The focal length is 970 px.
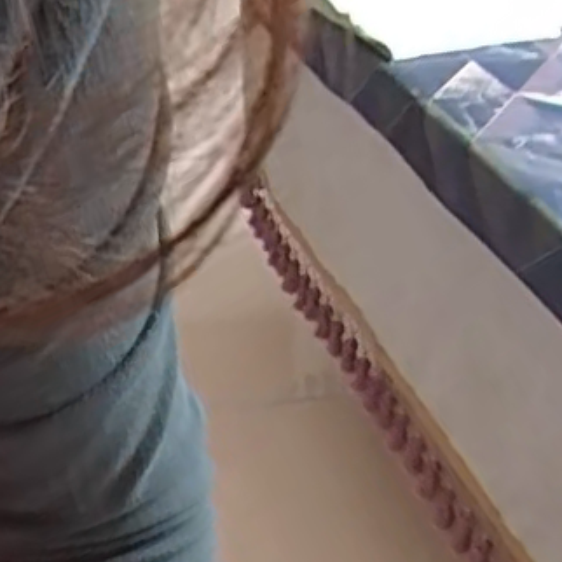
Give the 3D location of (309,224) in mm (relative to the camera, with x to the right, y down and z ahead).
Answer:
(50, -94, 1722)

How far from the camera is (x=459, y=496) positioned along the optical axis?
1301 mm

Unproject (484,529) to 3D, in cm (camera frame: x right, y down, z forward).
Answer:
(26.6, 32.5, 123.2)

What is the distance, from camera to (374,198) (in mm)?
1547

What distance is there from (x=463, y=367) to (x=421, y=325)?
135 mm

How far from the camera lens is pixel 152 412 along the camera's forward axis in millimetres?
311

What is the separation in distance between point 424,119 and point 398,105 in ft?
0.239

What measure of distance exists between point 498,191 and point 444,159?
0.454 ft

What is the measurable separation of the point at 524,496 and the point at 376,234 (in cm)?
53.6

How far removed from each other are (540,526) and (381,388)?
45.2 cm

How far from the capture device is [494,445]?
3.962 feet

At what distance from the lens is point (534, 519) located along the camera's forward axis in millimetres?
1119

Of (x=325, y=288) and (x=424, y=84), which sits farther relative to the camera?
(x=325, y=288)

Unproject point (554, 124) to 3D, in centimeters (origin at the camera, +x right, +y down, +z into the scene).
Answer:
(35.2, -19.7, 129.6)

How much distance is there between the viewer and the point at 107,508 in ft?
1.044

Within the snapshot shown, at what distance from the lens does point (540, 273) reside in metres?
1.099

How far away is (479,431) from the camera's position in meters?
1.252

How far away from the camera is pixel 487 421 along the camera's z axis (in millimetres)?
1234
